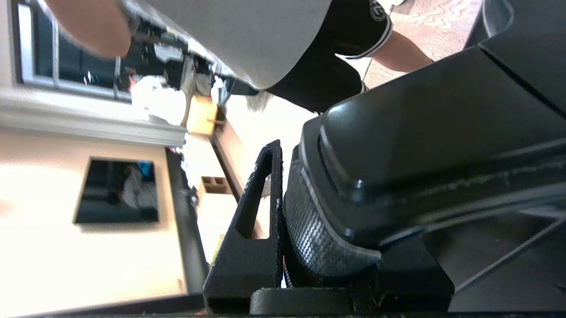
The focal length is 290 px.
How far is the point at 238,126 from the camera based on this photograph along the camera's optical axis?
3.685 m

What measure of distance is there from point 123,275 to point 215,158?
187.7 centimetres

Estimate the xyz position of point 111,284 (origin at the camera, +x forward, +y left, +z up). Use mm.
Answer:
(2115, 1260, -947)

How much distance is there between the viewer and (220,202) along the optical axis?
303.8 centimetres

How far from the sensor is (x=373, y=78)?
1.609 metres

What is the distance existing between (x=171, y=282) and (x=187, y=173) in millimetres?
1529

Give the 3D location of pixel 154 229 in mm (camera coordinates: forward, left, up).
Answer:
(2684, 1182, -674)

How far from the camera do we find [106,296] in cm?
202.7

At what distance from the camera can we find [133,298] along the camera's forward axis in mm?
2081

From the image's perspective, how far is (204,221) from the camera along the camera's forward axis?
2.930 metres

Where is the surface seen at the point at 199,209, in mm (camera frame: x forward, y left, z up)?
(3120, 882, -551)

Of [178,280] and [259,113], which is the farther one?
[259,113]

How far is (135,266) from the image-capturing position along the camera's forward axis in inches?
90.34

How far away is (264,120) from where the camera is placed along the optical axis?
3019 millimetres

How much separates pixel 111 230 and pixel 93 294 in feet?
2.034

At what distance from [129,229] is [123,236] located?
10.2cm

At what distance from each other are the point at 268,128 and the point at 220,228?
107.8cm

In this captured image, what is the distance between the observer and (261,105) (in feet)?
10.176

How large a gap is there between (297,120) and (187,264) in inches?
62.42
